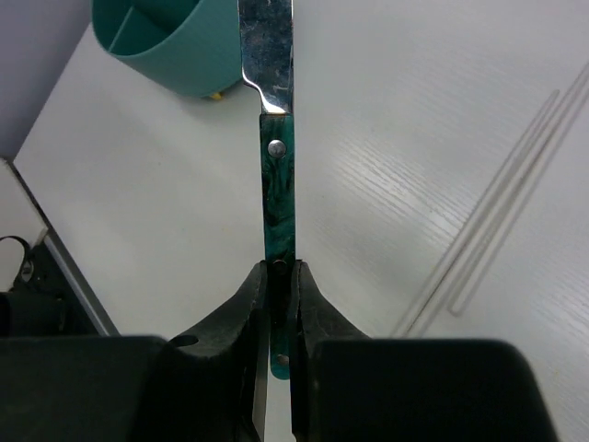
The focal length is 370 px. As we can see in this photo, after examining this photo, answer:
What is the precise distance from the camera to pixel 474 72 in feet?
0.83

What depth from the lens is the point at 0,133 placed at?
20.82 inches

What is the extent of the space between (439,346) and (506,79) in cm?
27.0

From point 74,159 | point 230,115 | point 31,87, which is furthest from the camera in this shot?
point 31,87

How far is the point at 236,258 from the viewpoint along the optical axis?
31.8 cm

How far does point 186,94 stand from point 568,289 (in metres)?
0.33

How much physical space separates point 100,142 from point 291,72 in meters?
0.39

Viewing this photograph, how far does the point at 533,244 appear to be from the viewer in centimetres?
22.2

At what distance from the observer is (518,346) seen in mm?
217

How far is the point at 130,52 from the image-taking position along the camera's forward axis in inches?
11.74

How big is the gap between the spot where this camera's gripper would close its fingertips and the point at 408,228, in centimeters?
13.8

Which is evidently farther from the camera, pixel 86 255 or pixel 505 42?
pixel 86 255

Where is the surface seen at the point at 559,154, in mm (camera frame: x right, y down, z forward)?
(163, -43, 224)

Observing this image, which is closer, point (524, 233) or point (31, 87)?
point (524, 233)

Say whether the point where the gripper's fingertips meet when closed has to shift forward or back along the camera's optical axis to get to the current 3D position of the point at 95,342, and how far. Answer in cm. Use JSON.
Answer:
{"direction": "back", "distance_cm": 11.5}

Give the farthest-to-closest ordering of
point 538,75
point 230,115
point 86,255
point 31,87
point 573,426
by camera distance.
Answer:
1. point 31,87
2. point 86,255
3. point 230,115
4. point 538,75
5. point 573,426

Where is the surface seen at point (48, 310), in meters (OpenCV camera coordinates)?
(-0.264, 0.093, 0.383)

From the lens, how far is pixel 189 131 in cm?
36.8

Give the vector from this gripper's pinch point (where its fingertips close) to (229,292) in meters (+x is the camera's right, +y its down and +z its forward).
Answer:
(-0.053, 0.040, 0.167)

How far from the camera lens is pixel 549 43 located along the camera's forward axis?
23.6cm

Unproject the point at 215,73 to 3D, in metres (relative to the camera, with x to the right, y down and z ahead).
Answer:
(-0.068, -0.127, 0.305)

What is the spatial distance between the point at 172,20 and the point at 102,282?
271 mm

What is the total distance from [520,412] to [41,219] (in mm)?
548

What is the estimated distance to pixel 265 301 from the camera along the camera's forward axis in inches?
3.94

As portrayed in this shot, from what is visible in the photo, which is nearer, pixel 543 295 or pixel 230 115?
pixel 543 295

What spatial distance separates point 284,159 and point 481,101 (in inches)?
7.42

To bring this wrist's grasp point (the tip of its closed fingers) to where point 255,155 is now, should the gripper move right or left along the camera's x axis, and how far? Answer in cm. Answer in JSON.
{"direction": "left", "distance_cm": 3.1}
